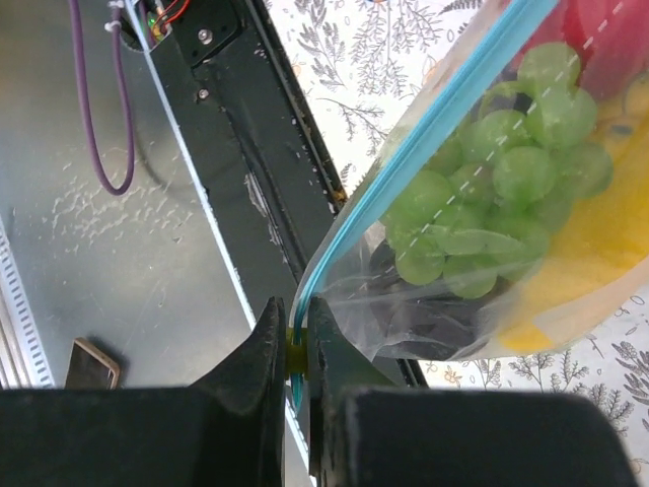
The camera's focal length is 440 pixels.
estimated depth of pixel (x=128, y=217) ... 492 millimetres
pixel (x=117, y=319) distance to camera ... 511 millimetres
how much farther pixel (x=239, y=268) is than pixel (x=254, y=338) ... 331 millimetres
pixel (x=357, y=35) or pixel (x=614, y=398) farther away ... Pixel (x=357, y=35)
